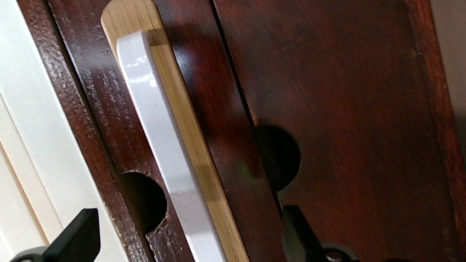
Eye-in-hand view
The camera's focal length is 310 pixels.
Operator: Where in the image do you see a white handle, and how far from the camera (in cm)?
Robot: x=165, y=141, 14.1 centimeters
